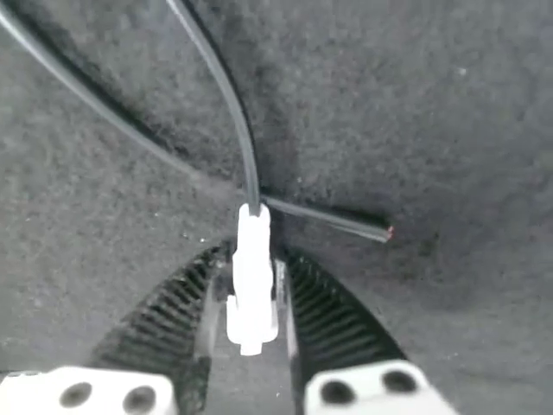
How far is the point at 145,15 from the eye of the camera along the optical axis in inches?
3.22

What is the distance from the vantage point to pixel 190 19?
8.0 centimetres

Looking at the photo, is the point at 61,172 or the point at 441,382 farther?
the point at 441,382

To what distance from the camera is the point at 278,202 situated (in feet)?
0.35

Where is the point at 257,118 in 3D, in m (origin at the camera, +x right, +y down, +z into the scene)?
(-0.006, -0.021, 0.092)

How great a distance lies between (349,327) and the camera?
93 mm

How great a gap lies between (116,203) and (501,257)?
0.364 ft

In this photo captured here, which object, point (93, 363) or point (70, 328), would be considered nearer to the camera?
point (93, 363)

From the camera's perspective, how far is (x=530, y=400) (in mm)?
149

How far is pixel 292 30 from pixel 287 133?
0.076 feet

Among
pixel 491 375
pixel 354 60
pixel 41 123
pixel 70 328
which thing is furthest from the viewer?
pixel 70 328

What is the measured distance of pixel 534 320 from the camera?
121mm

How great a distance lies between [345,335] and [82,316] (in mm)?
118

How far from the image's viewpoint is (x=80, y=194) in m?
0.12

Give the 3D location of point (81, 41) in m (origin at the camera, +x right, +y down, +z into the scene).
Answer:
(-0.046, -0.037, 0.087)

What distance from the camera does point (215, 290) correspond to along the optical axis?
0.356 ft

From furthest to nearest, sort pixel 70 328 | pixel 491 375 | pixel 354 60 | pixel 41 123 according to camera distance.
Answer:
pixel 70 328, pixel 491 375, pixel 41 123, pixel 354 60

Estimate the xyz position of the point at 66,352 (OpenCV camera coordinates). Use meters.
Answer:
(-0.101, 0.067, 0.180)

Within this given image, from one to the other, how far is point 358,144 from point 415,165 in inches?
0.58

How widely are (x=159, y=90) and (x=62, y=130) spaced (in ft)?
0.10

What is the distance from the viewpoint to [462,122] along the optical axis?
86 millimetres

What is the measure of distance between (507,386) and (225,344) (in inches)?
4.24

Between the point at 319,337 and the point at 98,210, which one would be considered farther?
the point at 98,210
